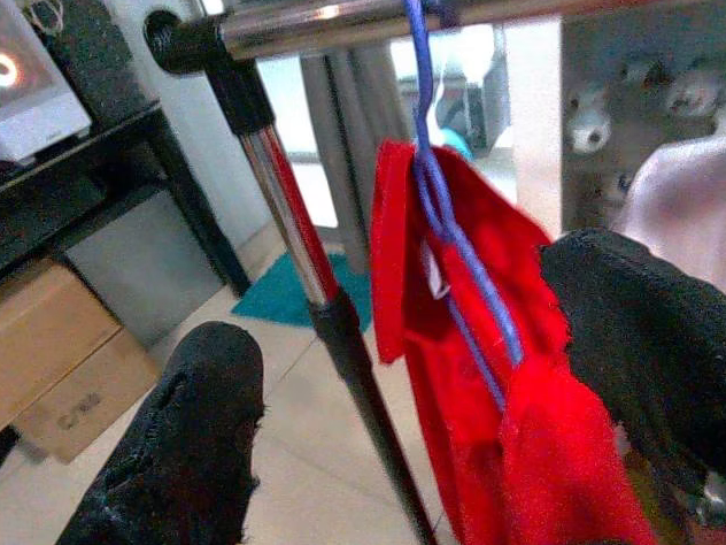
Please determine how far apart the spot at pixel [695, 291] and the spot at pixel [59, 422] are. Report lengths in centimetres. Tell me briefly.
The spot at pixel [695, 291] and the spot at pixel [59, 422] are 134.2cm apart.

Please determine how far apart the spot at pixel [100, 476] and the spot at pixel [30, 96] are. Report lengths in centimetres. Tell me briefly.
The spot at pixel [100, 476] and the spot at pixel [30, 96] are 124.4cm apart.

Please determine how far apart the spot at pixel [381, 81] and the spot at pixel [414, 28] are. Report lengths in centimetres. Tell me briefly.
The spot at pixel [381, 81] and the spot at pixel [414, 28] are 89.2cm apart.

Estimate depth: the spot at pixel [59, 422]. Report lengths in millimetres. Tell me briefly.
The spot at pixel [59, 422] is at a depth of 1108mm.

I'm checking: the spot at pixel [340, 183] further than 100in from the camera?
nope

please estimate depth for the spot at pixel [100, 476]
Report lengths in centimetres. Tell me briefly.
The spot at pixel [100, 476] appears at a camera distance of 6.2cm.

